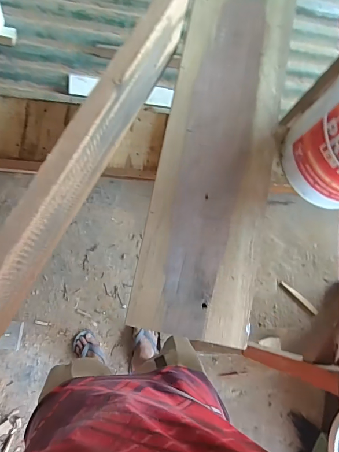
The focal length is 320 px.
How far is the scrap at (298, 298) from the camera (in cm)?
140.6
